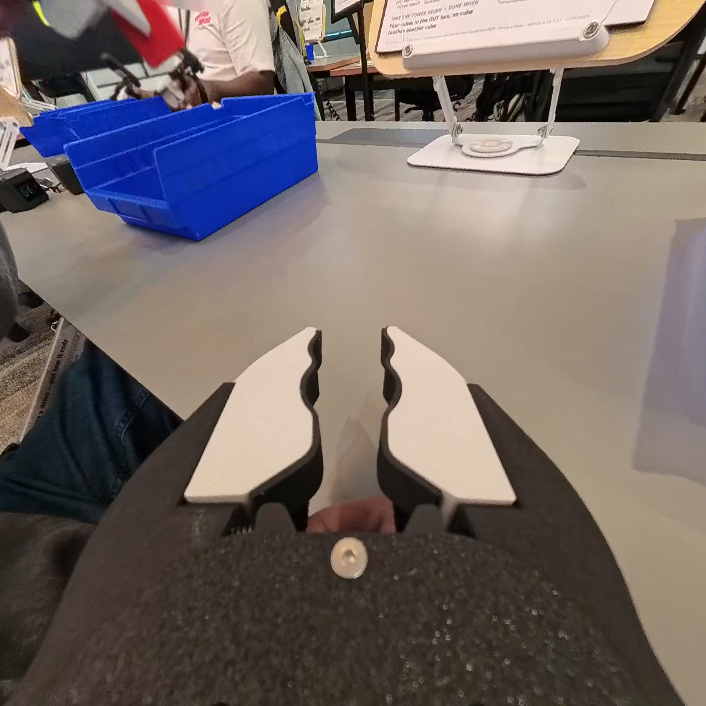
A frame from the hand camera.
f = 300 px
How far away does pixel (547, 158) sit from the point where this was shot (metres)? 0.420 m
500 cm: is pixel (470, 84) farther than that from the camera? no
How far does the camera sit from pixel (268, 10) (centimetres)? 111.5 cm
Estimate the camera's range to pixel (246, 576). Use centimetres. 4.7 cm
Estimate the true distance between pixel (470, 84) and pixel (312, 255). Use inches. 112.9 in
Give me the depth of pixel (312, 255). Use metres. 0.324 m
